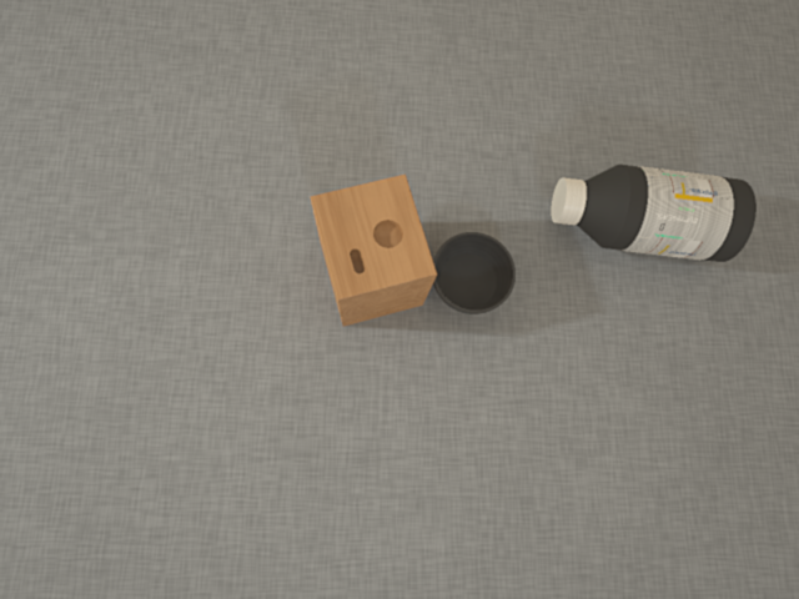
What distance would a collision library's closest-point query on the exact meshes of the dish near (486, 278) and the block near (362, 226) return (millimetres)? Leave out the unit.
8
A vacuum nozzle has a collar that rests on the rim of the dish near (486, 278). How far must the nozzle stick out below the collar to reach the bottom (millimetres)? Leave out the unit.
21
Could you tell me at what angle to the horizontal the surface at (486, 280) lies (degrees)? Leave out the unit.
0
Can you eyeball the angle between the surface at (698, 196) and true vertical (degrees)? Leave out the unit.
89
